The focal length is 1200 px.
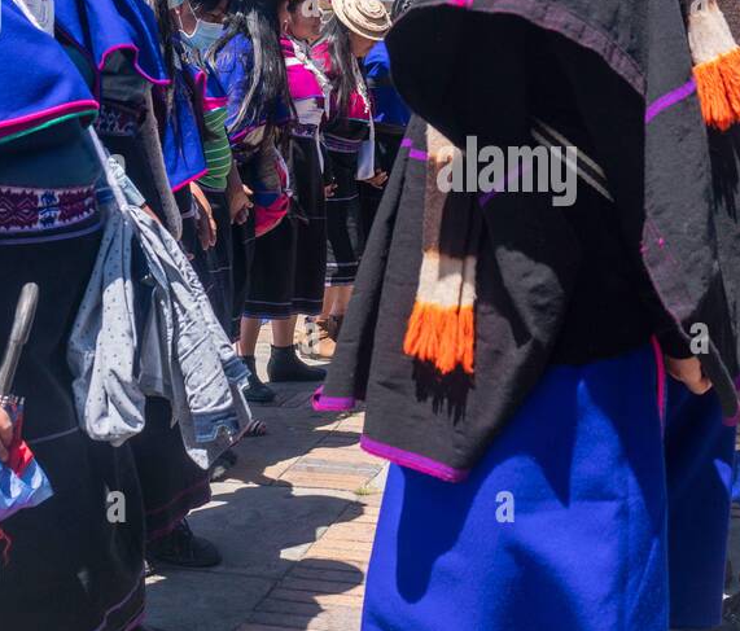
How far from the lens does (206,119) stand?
4.13 meters

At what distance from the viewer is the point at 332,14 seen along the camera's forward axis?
250 inches

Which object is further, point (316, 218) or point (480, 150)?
point (316, 218)

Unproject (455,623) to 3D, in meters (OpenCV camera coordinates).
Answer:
(0.13, 0.46, 1.83)

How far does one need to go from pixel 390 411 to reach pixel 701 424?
2.21 ft

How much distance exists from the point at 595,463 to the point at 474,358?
0.24 meters

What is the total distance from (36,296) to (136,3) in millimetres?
1121

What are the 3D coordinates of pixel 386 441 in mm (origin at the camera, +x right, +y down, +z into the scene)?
(27, 187, 1833)

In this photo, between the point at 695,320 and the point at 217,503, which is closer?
the point at 695,320

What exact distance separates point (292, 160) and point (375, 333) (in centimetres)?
402

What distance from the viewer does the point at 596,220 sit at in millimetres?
1748

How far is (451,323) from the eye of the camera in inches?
67.9

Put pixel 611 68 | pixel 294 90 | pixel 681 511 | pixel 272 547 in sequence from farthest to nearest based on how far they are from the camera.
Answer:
1. pixel 294 90
2. pixel 272 547
3. pixel 681 511
4. pixel 611 68

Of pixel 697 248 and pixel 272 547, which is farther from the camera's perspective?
pixel 272 547

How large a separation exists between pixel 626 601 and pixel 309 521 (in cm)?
246

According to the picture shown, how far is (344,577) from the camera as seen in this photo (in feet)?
11.9

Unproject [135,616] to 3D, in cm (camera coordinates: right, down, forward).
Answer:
(-48, 63, 265)

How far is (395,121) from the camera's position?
6.39 metres

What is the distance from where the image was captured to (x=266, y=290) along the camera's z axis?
5.76 metres

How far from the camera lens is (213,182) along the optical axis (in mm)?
4234

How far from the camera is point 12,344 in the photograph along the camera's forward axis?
2109 millimetres

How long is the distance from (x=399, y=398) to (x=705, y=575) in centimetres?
79

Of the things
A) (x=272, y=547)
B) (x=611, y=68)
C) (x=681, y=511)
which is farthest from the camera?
(x=272, y=547)
